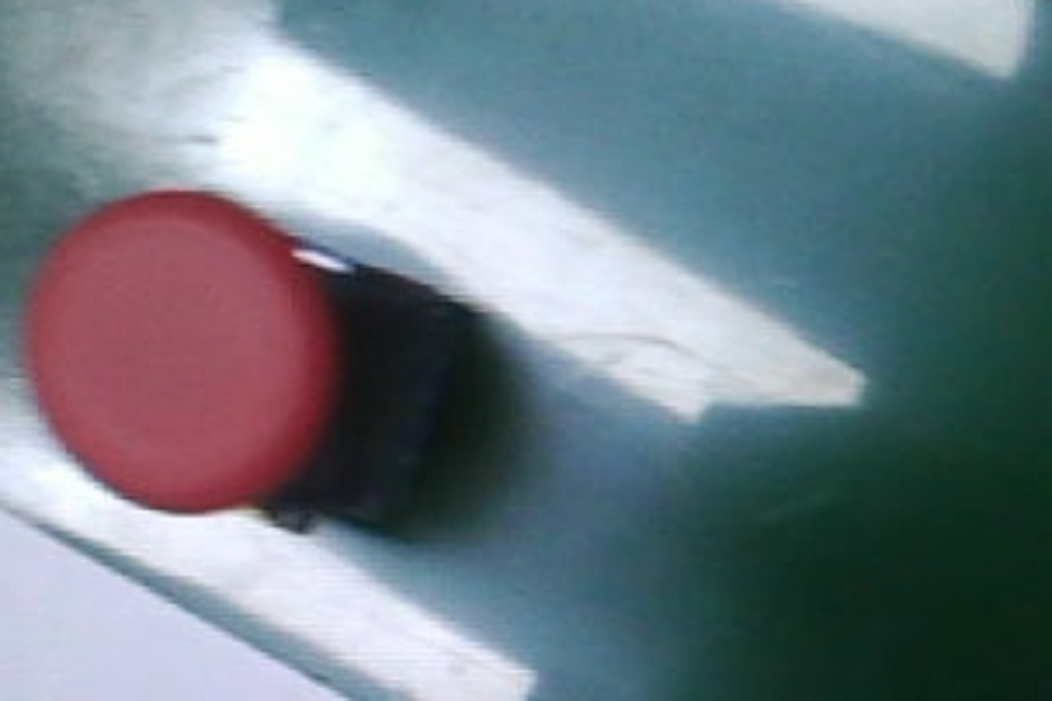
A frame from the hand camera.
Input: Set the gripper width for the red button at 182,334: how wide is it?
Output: 2.9 centimetres
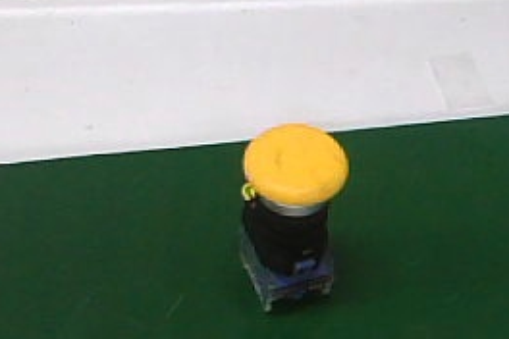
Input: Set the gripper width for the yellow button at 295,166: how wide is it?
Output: 3.7 centimetres
